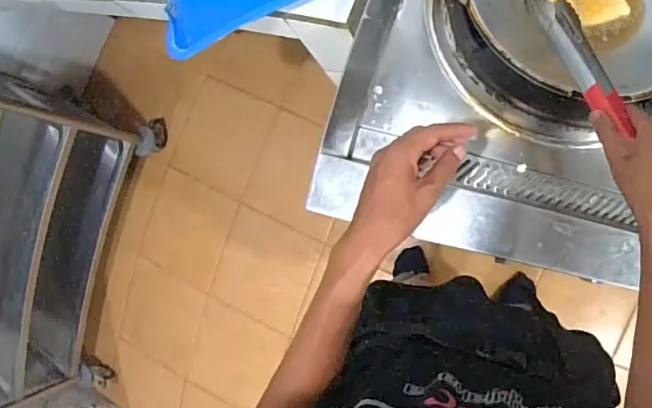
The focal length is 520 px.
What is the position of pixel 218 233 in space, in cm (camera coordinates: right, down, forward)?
(-33.2, 8.2, 154.2)

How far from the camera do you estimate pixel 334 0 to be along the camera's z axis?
2.499 ft

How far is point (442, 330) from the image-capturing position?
1.519 feet

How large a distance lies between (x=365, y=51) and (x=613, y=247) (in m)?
0.422

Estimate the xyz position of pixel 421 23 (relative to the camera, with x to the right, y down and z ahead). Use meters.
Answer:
(0.121, -0.255, 0.694)

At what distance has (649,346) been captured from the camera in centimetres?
35.4

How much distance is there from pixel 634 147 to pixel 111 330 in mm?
1682

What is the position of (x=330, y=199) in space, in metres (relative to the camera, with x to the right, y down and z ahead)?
(0.006, -0.006, 0.668)

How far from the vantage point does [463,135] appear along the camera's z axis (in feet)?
1.571

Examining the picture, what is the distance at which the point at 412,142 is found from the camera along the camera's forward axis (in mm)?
454

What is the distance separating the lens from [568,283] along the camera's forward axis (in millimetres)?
1237

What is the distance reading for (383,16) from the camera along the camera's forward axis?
68.4cm

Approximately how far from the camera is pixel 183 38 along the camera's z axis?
80.4 centimetres

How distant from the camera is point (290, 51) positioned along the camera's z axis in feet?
5.043
